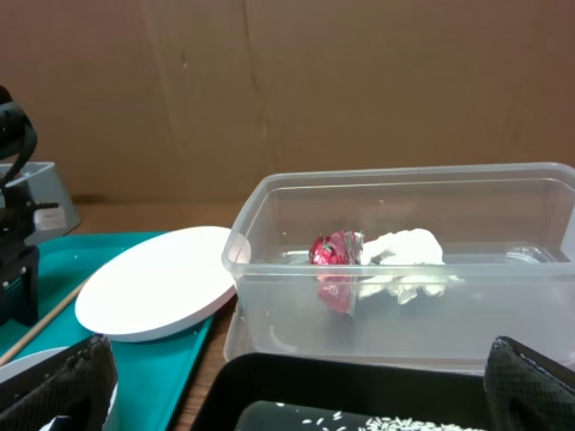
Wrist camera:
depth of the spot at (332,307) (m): 0.287
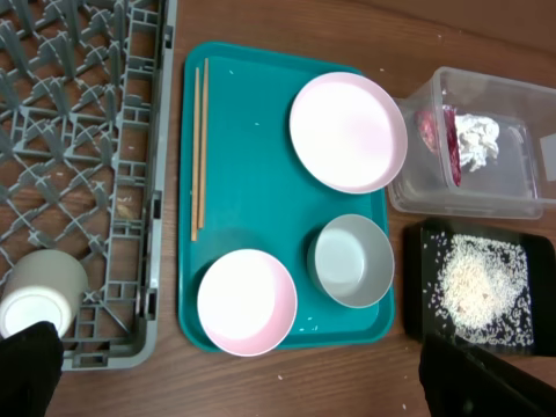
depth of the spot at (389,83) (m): 0.652
